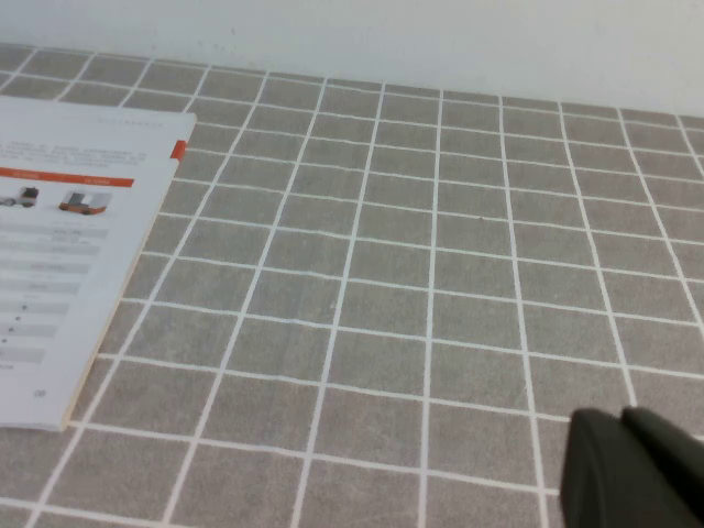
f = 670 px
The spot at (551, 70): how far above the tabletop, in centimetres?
2.7
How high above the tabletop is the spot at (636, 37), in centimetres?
6.1
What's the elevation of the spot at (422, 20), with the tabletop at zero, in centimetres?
5.5
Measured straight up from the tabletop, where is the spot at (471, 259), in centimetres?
0.0
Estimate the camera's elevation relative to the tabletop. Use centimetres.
23.9
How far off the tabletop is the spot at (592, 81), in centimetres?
2.2
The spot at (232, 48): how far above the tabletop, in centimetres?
1.6
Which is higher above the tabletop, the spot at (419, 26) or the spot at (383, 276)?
spot at (419, 26)
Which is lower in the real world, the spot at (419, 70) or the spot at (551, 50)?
spot at (419, 70)
